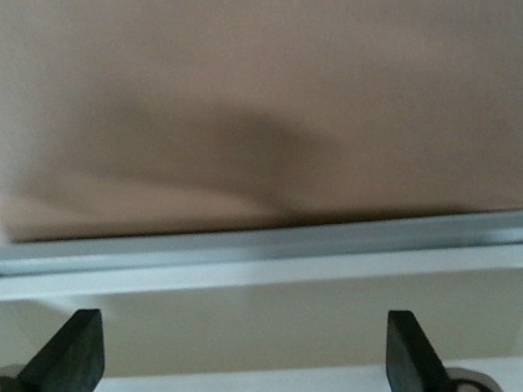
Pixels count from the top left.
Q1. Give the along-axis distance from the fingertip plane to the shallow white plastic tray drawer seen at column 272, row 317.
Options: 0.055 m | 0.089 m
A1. 0.055 m

